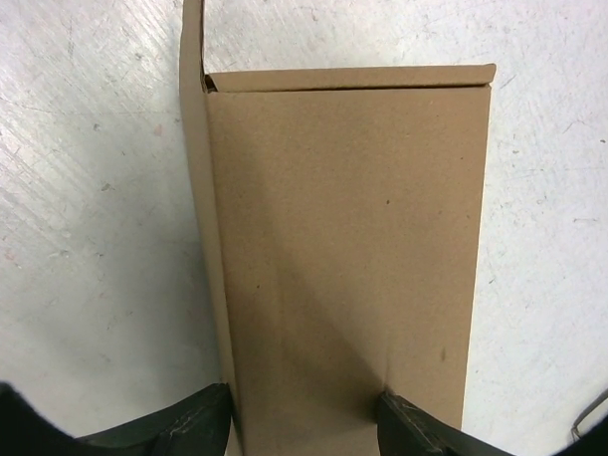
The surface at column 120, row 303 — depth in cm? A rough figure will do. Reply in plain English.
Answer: The range from the camera to the surface at column 120, row 303 is 15 cm.
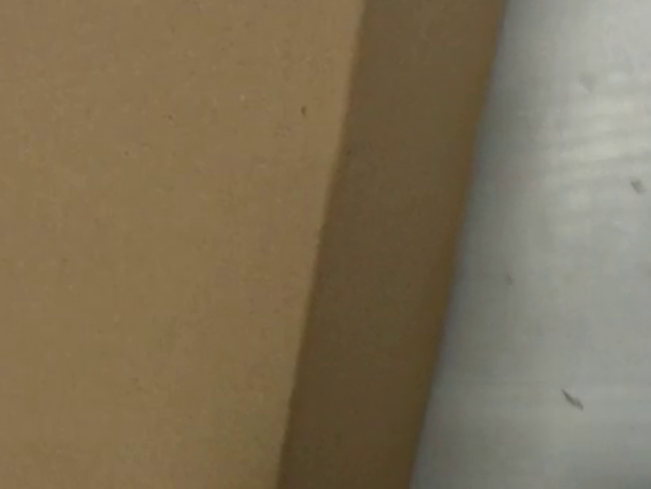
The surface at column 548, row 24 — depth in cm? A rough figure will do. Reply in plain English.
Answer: The range from the camera to the surface at column 548, row 24 is 15 cm.
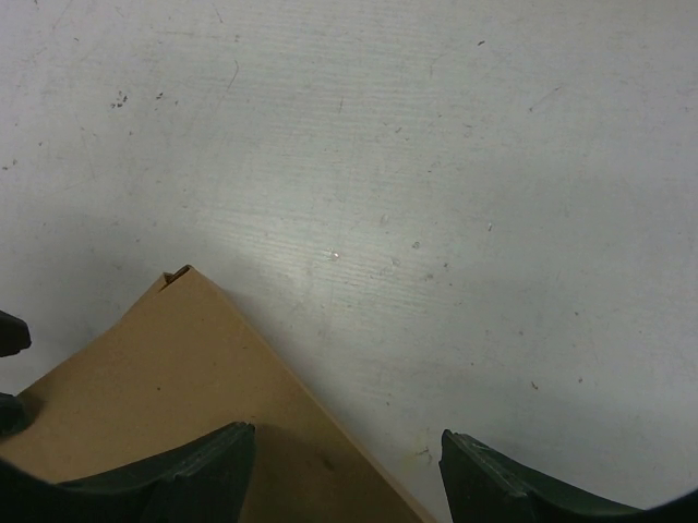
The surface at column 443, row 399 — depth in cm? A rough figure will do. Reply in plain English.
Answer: The range from the camera to the surface at column 443, row 399 is 20 cm.
